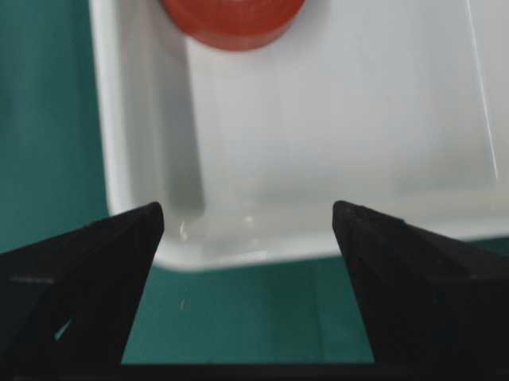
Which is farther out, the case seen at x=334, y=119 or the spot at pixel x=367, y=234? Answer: case seen at x=334, y=119
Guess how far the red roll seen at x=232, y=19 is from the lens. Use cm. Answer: 23.8
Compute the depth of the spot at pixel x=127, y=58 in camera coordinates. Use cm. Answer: 21.0
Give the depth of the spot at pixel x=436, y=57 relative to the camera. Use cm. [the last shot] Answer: 28.0
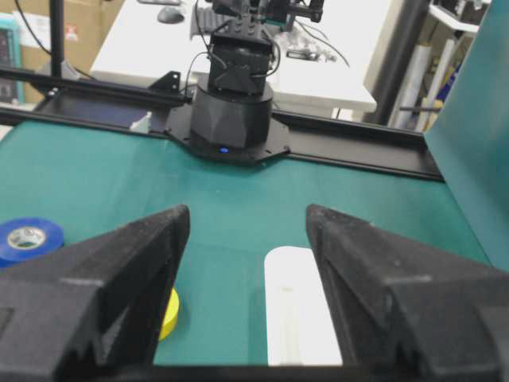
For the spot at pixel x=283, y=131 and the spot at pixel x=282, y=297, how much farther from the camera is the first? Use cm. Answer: 33.0
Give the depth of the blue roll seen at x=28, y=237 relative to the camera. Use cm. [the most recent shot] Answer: 55.1
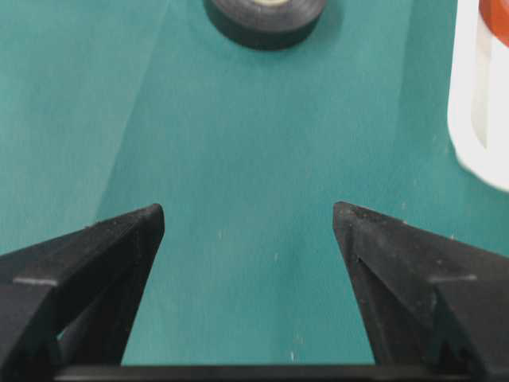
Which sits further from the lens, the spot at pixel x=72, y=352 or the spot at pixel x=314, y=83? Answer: spot at pixel x=314, y=83
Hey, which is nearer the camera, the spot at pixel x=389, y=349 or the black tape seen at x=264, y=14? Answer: spot at pixel x=389, y=349
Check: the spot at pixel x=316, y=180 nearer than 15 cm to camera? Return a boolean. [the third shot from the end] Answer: False
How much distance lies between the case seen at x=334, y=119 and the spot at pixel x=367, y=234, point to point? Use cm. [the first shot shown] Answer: 15.0
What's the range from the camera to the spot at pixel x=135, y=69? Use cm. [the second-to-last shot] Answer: 107.3
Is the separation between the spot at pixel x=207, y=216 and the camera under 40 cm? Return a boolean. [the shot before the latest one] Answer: False
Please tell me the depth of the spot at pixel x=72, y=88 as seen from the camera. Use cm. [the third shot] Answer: 26.6
